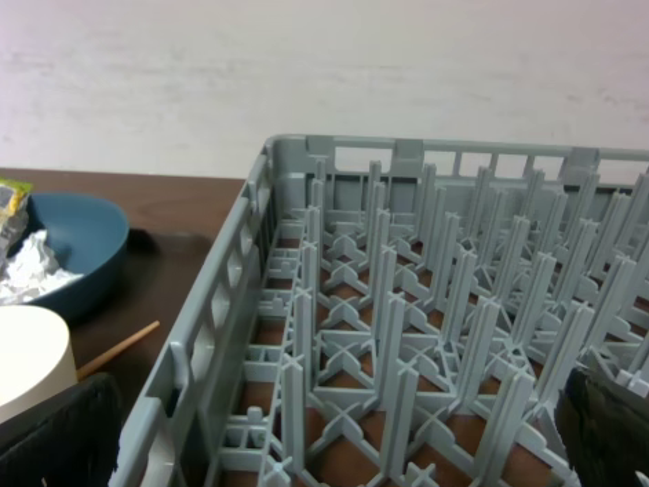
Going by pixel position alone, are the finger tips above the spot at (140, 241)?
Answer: No.
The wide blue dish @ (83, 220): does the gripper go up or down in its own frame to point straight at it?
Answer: Down.
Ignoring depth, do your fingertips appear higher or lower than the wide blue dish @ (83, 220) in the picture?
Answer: Lower.
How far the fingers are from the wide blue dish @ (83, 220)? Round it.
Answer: ~41 centimeters.
